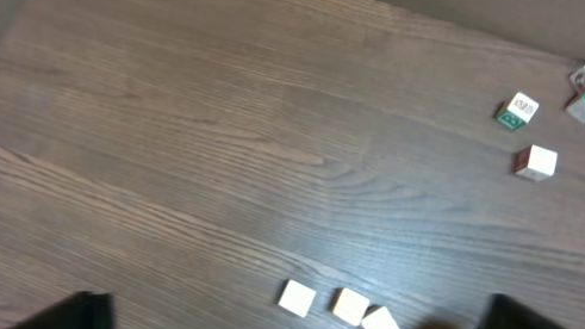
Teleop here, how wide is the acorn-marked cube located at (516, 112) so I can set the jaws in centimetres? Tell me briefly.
4 cm
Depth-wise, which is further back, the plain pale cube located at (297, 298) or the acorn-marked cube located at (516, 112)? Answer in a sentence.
That would be the acorn-marked cube.
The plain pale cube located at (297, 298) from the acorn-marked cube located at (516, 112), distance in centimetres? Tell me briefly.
Somewhere around 35 cm.
